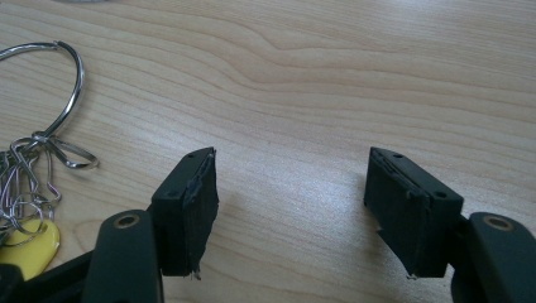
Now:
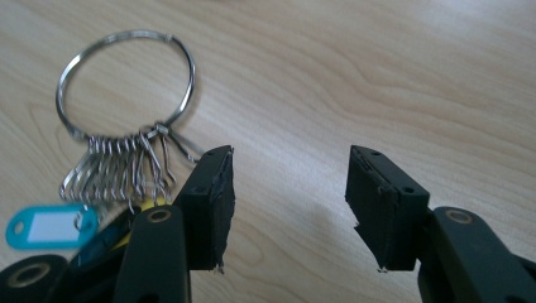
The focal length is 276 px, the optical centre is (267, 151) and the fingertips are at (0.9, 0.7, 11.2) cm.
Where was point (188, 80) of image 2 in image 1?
[75, 82]
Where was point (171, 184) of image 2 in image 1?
[52, 199]
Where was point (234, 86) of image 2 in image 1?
[130, 80]
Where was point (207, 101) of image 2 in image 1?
[100, 101]
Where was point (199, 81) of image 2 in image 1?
[89, 81]
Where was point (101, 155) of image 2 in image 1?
out of view
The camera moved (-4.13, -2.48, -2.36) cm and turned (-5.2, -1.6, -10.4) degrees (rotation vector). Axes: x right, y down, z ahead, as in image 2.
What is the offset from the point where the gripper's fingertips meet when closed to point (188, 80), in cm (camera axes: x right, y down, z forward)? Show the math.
In image 1: (75, 82)
Lens distortion: small
Corrected for the turn = (75, 82) rotated by (5.2, 1.6, 10.4) degrees = (98, 23)
Disparity in x = 98 − 188 = -90 px
Pixels from centre = 98 − 267 = -169 px
Depth = (focal length × move right − pixels from centre × move ahead) ÷ disparity = (276 × (-4.13) − (-169) × (-2.36)) ÷ (-90) = (-1139.88 − 398.84) ÷ (-90) = -1538.72 ÷ (-90) = 17.1 cm
Right of the camera = (x − centre x) × depth ÷ focal length = (188 − 267) × 17.1 ÷ 276 = -4.9 cm
Down from the camera = (y − centre y) × depth ÷ focal length = (80 − 151) × 17.1 ÷ 276 = -4.4 cm
Offset = (right, down, depth) − fingertips = (-4.9, -4.4, 17.1) − (0.9, 0.7, 11.2) = (-5.8, -5.1, 5.9) cm
Would the fingertips close on that exact spot? no
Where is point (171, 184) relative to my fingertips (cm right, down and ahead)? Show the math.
In image 1: (52, 199)
Lens distortion: small
Corrected for the turn = (52, 199) rotated by (5.2, 1.6, 10.4) degrees = (62, 135)
Disparity in x = 62 − 171 = -109 px
Pixels from centre = 62 − 267 = -205 px
Depth = (focal length × move right − pixels from centre × move ahead) ÷ disparity = (276 × (-4.13) − (-205) × (-2.36)) ÷ (-109) = (-1139.88 − 483.8) ÷ (-109) = -1623.68 ÷ (-109) = 14.9 cm
Right of the camera = (x − centre x) × depth ÷ focal length = (171 − 267) × 14.9 ÷ 276 = -5.2 cm
Down from the camera = (y − centre y) × depth ÷ focal length = (184 − 151) × 14.9 ÷ 276 = 1.8 cm
Offset = (right, down, depth) − fingertips = (-5.2, 1.8, 14.9) − (0.9, 0.7, 11.2) = (-6.1, 1.1, 3.7) cm
Would the fingertips close on that exact spot? no
